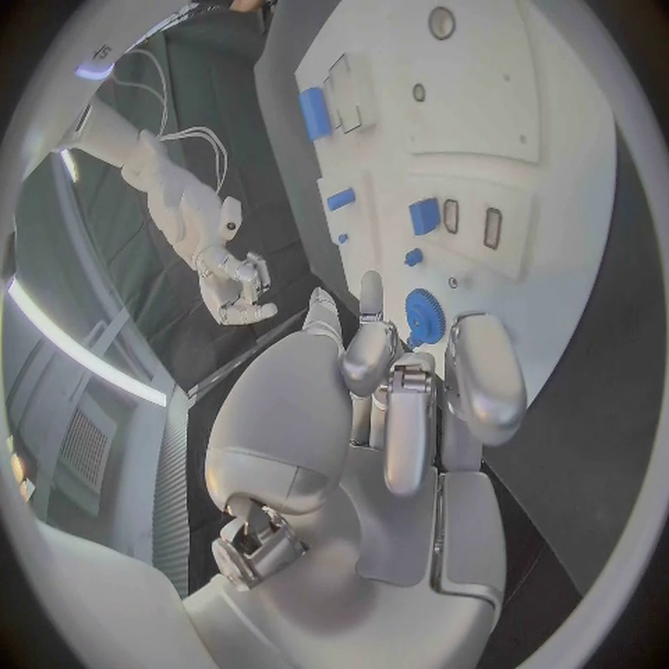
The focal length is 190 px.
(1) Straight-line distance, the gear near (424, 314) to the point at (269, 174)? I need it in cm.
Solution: 107.2 cm
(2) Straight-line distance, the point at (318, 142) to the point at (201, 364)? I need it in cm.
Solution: 134.1 cm
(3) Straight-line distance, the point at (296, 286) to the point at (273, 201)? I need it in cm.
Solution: 53.7 cm
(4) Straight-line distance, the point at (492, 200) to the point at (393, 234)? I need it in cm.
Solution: 13.8 cm
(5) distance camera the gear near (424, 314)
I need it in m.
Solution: 0.216 m
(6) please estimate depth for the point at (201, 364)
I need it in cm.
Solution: 112.8 cm
